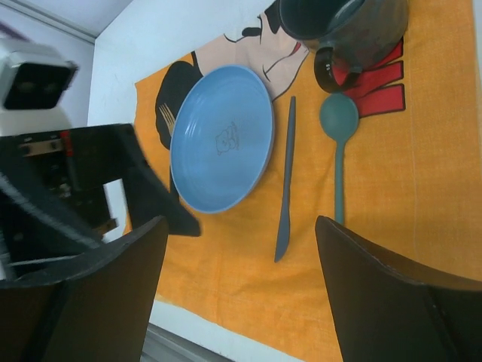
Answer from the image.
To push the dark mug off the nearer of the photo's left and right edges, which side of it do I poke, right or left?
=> left
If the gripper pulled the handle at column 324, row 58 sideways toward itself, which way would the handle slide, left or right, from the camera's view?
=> left
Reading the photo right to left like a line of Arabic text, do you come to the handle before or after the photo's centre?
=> before
